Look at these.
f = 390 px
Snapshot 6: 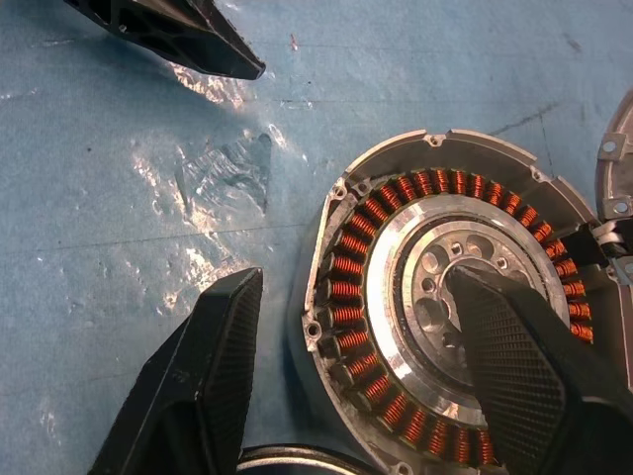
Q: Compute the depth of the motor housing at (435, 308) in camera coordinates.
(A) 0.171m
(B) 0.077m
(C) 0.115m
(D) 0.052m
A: C
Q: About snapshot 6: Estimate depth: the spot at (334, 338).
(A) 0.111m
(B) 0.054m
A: A
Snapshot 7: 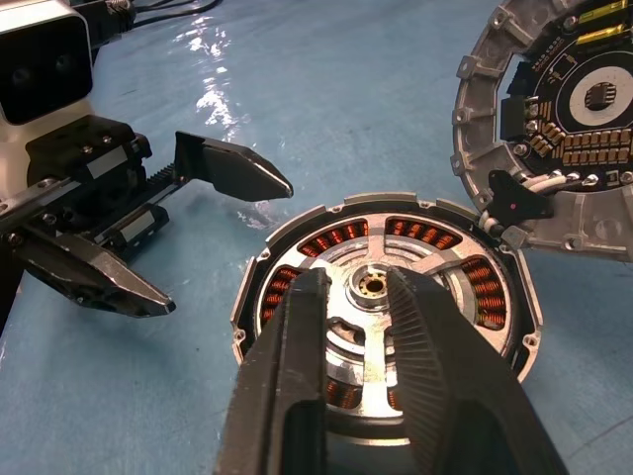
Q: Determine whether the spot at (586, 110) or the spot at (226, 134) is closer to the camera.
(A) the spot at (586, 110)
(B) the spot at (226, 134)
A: A
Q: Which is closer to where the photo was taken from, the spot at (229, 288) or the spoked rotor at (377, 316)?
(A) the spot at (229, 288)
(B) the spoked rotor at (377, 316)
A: B
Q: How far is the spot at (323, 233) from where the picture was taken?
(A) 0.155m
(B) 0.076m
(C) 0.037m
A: A
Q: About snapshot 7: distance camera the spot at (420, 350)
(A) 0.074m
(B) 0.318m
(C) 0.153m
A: A
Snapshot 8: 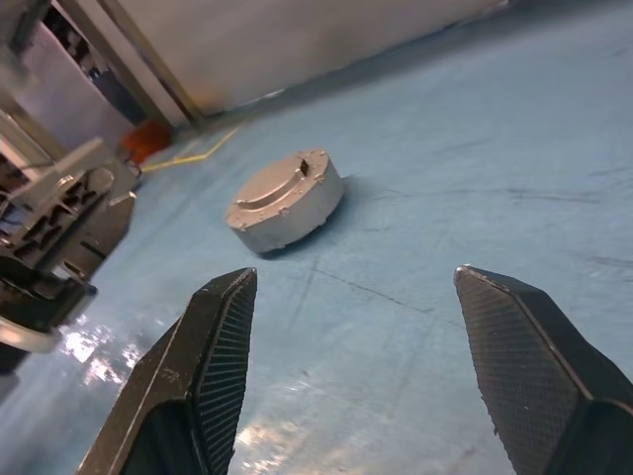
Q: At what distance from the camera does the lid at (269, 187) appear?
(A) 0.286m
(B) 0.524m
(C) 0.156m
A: A
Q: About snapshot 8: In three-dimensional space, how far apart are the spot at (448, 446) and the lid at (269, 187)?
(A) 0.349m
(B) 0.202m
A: B
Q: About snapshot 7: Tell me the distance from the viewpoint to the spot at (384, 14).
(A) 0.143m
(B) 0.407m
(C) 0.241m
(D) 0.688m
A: B
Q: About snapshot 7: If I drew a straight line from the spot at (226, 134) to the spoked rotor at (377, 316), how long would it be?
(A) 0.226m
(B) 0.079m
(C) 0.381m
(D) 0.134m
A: A
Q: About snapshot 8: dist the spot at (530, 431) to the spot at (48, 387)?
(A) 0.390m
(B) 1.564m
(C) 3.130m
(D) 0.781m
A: A
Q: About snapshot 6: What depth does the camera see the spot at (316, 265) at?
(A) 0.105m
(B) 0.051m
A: A
